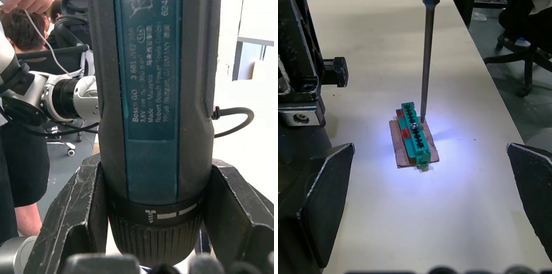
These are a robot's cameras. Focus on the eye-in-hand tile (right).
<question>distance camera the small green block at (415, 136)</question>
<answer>That's 5.9 in.</answer>
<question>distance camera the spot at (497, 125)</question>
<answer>That's 6.9 in.</answer>
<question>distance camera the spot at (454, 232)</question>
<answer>That's 4.8 in.</answer>
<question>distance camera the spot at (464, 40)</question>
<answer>That's 10.3 in.</answer>
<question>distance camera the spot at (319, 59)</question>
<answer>That's 3.6 in.</answer>
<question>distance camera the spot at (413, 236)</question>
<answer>That's 4.8 in.</answer>
